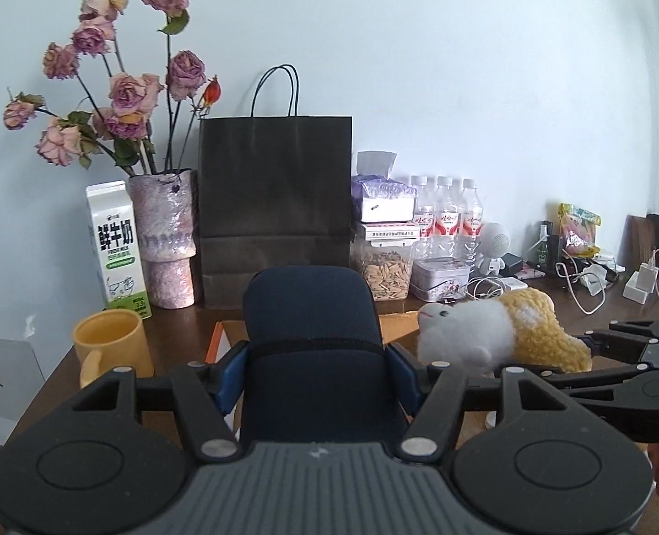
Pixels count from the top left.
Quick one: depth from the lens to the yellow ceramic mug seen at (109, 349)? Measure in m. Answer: Around 0.305 m.
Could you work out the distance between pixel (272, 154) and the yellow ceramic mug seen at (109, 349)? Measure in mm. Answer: Looks like 374 mm.
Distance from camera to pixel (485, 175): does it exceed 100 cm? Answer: No
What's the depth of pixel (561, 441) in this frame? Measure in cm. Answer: Estimated at 5.2 cm.
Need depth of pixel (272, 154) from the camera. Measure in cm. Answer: Pixel (272, 154) sits about 52.1 cm away.
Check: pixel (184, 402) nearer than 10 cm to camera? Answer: Yes
